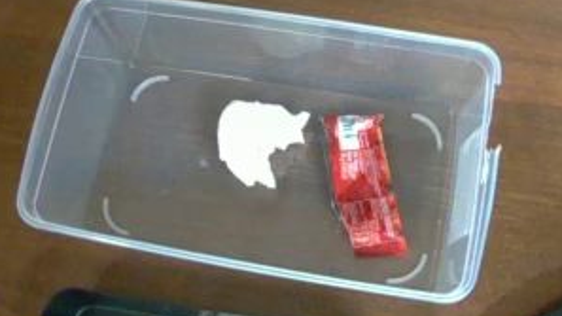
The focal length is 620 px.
the red wrapper at <362, 195> how wide
Measure in centimetres. Approx. 4.8 cm.
